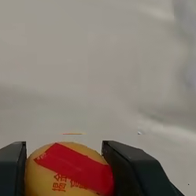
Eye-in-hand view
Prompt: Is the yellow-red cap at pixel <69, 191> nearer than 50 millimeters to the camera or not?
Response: no

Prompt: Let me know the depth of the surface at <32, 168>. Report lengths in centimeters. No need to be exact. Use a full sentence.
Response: The distance between the lens and the surface at <32, 168> is 9 centimeters.

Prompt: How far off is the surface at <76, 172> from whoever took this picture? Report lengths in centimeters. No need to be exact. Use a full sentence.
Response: Measured from the camera, the surface at <76, 172> is 8 centimeters away.

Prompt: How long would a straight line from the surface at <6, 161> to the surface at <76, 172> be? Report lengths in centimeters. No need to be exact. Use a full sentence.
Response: The surface at <6, 161> and the surface at <76, 172> are 2 centimeters apart.

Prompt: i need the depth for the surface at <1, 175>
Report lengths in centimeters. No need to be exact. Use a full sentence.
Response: In this image, the depth of the surface at <1, 175> is roughly 7 centimeters.

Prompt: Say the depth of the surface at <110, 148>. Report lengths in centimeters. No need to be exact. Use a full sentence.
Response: The distance between the lens and the surface at <110, 148> is 9 centimeters.

